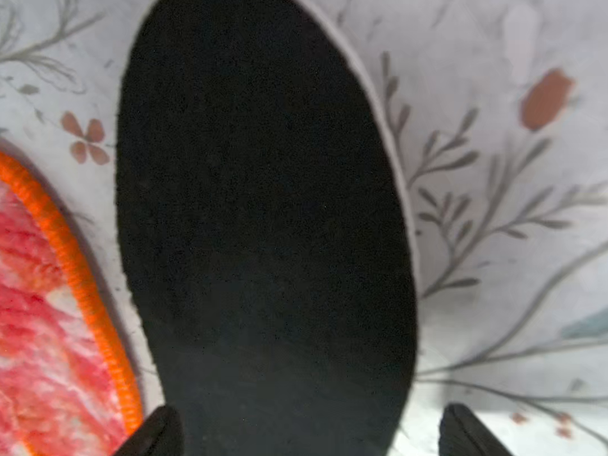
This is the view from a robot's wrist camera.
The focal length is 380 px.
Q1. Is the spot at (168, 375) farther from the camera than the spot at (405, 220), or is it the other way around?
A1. The spot at (168, 375).

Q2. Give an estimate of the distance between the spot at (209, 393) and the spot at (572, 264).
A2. 10.2 cm.

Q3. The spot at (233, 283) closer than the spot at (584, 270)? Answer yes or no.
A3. No.

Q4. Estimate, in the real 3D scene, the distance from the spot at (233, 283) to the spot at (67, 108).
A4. 5.7 cm.

